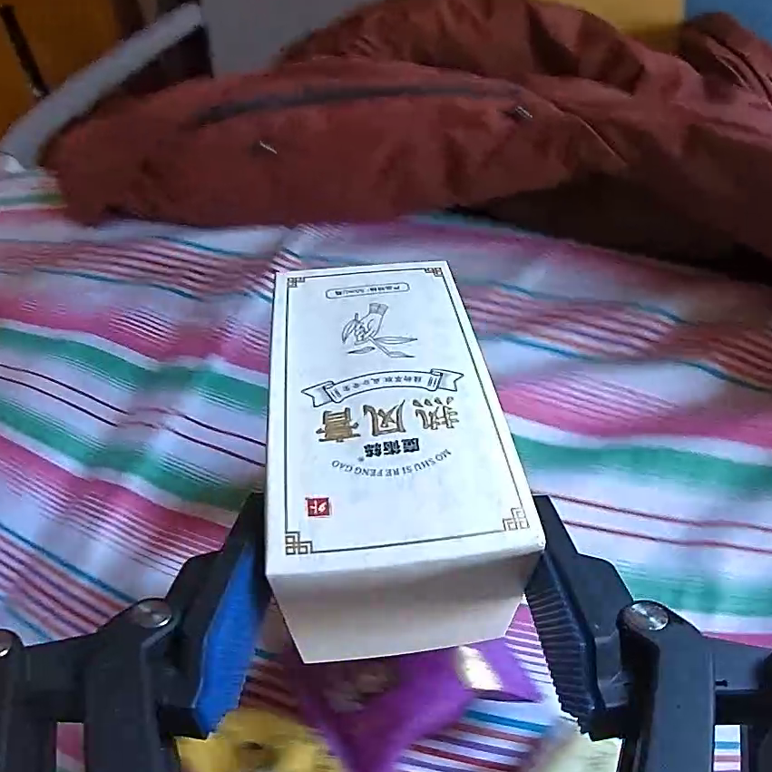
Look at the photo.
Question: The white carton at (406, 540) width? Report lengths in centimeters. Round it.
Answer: about 5 centimeters

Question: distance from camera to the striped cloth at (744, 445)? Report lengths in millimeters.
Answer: about 177 millimeters

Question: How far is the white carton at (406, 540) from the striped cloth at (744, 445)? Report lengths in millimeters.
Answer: about 152 millimeters

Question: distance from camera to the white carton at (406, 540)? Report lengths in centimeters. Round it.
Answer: about 9 centimeters

